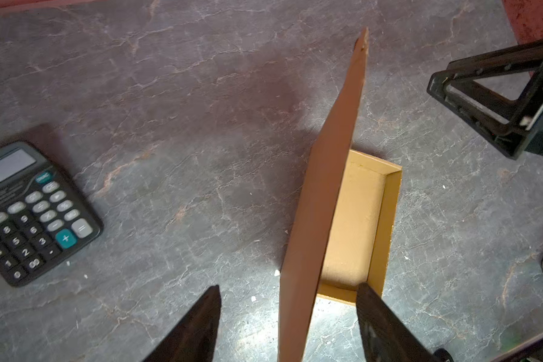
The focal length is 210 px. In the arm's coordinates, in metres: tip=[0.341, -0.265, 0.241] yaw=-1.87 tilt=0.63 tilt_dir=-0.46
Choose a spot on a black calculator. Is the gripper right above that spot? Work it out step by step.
Black calculator: pixel (49, 222)
Where the gripper would land: (268, 237)
Gap right in the image ~ -0.289 m
Gap up in the image ~ 0.025 m
Image right, in the arm's axes = (cos(yaw), sin(yaw)) = (cos(-1.87), sin(-1.87)) = (-0.295, -0.956)
Image up, in the arm's axes = (-sin(yaw), cos(yaw)) = (0.956, -0.295)
Move = gap right * image right + gap up * image up = -0.289 * (-0.295, -0.956) + 0.025 * (0.956, -0.295) = (0.109, 0.269) m
New position = tip + move = (0.341, -0.265) + (0.109, 0.269) = (0.450, 0.004) m
Length of the move = sqrt(0.109**2 + 0.269**2) = 0.290 m
Lined up (within 0.02 m)? 0.290 >= 0.02, so no
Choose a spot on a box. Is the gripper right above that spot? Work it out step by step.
Box: pixel (338, 249)
Where the gripper would land: (268, 237)
Gap right in the image ~ 0.111 m
Gap up in the image ~ -0.018 m
Image right, in the arm's axes = (cos(yaw), sin(yaw)) = (cos(-1.87), sin(-1.87)) = (-0.295, -0.956)
Image up, in the arm's axes = (-sin(yaw), cos(yaw)) = (0.956, -0.295)
Move = gap right * image right + gap up * image up = 0.111 * (-0.295, -0.956) + (-0.018) * (0.956, -0.295) = (-0.050, -0.101) m
New position = tip + move = (0.341, -0.265) + (-0.050, -0.101) = (0.291, -0.366) m
Length of the move = sqrt((-0.050)**2 + (-0.101)**2) = 0.113 m
Lined up (within 0.02 m)? 0.113 >= 0.02, so no
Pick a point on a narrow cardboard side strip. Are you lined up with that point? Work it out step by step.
Narrow cardboard side strip: pixel (380, 255)
Where the gripper would land: (268, 237)
Gap right in the image ~ 0.173 m
Gap up in the image ~ -0.025 m
Image right, in the arm's axes = (cos(yaw), sin(yaw)) = (cos(-1.87), sin(-1.87)) = (-0.295, -0.956)
Image up, in the arm's axes = (-sin(yaw), cos(yaw)) = (0.956, -0.295)
Move = gap right * image right + gap up * image up = 0.173 * (-0.295, -0.956) + (-0.025) * (0.956, -0.295) = (-0.075, -0.158) m
New position = tip + move = (0.341, -0.265) + (-0.075, -0.158) = (0.266, -0.423) m
Length of the move = sqrt((-0.075)**2 + (-0.158)**2) = 0.175 m
Lined up (within 0.02 m)? 0.175 >= 0.02, so no
